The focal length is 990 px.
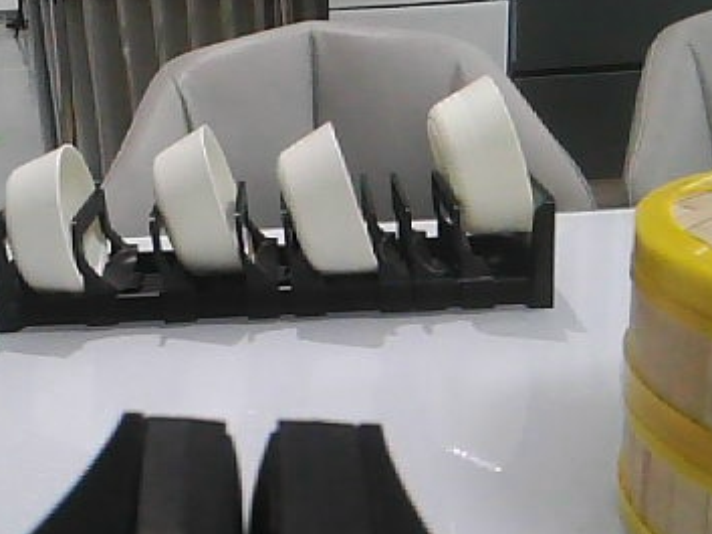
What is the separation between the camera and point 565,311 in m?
0.718

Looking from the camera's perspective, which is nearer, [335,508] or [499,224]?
[335,508]

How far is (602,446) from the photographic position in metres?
0.541

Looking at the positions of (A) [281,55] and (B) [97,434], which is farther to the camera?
(A) [281,55]

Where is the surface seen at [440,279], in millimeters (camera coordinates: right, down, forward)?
(60, 9, 717)

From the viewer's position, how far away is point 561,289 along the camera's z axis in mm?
761

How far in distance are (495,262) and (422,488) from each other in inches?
10.46

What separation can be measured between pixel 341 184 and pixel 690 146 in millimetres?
510

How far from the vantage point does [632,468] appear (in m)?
0.451

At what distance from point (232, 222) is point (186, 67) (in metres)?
0.376

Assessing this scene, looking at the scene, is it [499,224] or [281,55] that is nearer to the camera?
[499,224]

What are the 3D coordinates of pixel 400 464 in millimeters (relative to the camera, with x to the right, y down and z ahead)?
(23, 103, 523)

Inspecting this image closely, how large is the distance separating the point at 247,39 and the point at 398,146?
20.7 centimetres

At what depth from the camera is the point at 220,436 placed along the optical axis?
110mm

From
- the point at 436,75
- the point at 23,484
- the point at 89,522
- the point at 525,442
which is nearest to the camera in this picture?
the point at 89,522

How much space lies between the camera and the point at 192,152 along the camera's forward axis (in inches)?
28.19

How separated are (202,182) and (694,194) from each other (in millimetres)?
354

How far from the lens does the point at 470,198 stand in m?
0.707

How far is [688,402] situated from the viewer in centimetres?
39.9

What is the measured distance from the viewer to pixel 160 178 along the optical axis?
70.9 centimetres

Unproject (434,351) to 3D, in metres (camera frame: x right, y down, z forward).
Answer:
(0.051, 0.056, 0.659)

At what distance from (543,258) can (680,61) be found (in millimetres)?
491

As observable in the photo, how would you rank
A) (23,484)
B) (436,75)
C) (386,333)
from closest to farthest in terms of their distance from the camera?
(23,484)
(386,333)
(436,75)
